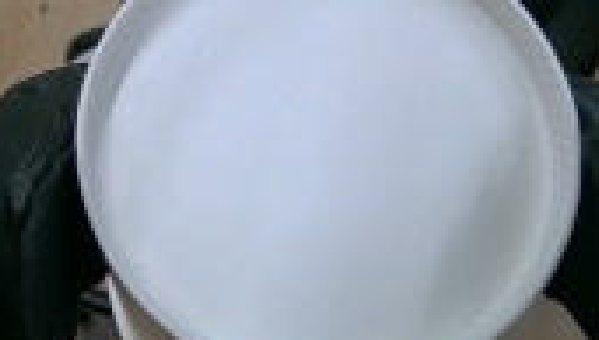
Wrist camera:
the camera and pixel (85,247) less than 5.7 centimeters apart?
no

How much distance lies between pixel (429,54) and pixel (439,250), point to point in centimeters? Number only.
2.2

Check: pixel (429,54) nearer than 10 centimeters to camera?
yes

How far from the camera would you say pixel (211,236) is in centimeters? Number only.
7.9

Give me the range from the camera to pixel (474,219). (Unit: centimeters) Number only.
8.2

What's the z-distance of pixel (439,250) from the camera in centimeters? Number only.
8.1

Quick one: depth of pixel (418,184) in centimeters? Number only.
8.2

